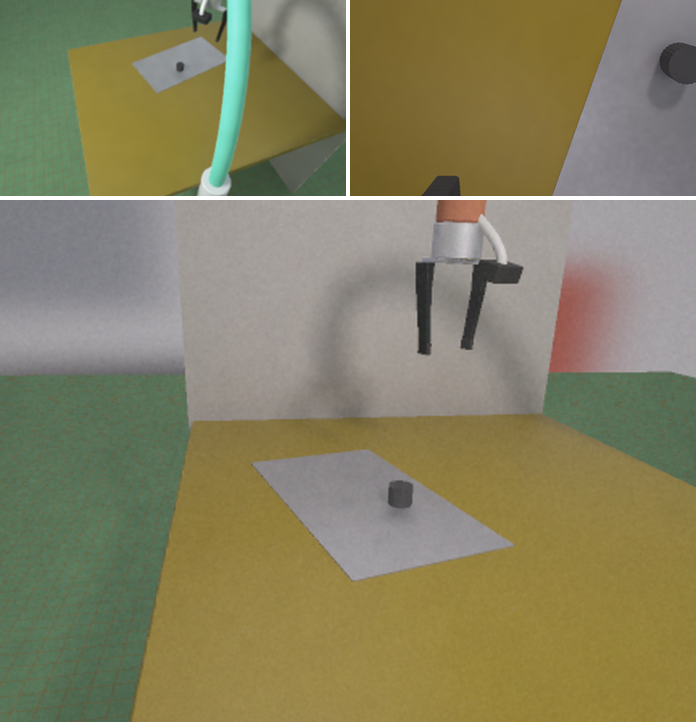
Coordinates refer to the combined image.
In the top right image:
**how far apart the cap at pixel (683, 63) and the spot at (560, 142)
(in inches) Digits only.**
5.7

**How far away does the cap at pixel (683, 63) sit from the point where this was shot? (in inches) Digits only.**
10.5

**Let me know the depth of the spot at (441, 125). (in inches) Digits only.**
13.7

**Tell me the distance between the spot at (368, 89) and the spot at (525, 92). (in inches) Digits only.**
6.3

**Estimate how far from the lens the spot at (587, 51) is. (in inches) Digits only.**
12.0

